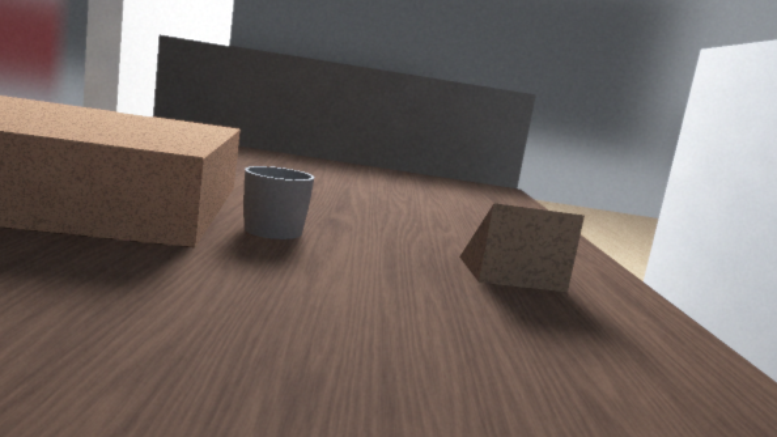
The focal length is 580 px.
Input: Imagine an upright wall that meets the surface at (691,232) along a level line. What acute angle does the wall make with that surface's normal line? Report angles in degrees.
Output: Roughly 90°
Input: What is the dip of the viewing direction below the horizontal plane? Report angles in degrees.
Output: Roughly 12°
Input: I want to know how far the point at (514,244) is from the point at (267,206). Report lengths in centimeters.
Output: Roughly 17 cm
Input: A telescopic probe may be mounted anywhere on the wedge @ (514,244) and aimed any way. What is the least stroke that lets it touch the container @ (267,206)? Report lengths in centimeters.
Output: Roughly 12 cm
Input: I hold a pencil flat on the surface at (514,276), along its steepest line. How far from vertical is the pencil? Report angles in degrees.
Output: Roughly 0°
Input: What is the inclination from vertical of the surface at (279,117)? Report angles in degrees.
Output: Roughly 0°
